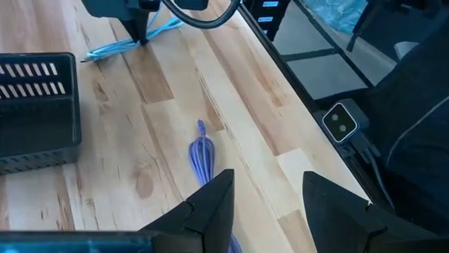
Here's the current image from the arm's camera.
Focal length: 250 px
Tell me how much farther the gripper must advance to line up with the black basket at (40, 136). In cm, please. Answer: 14.7 cm forward.
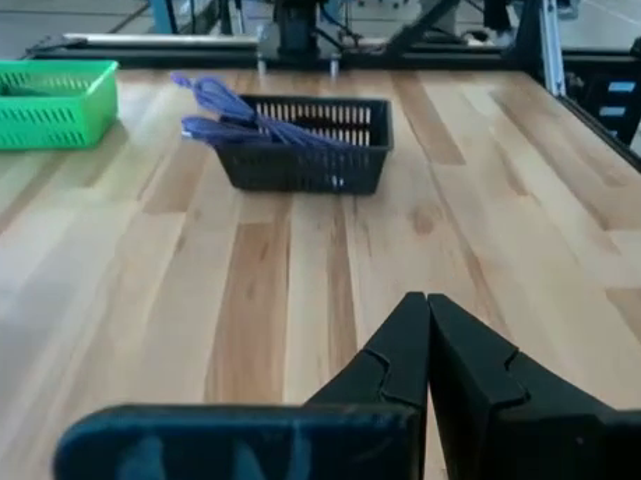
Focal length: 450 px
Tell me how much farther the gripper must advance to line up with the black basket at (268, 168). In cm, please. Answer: 29.6 cm forward.
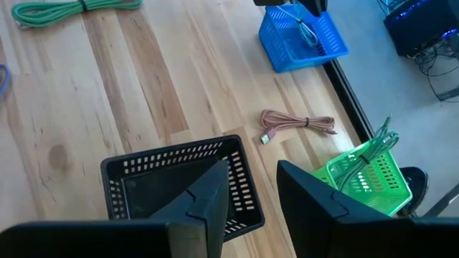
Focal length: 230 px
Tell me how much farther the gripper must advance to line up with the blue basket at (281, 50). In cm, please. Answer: 31.8 cm forward.
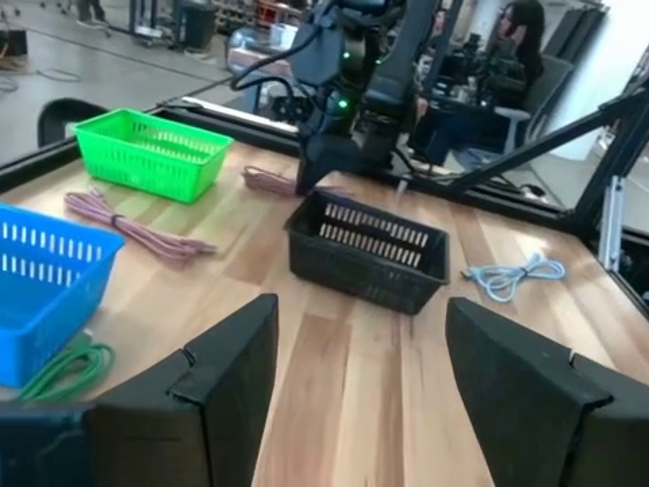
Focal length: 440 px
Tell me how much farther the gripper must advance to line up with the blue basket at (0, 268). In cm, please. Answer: 21.4 cm forward.
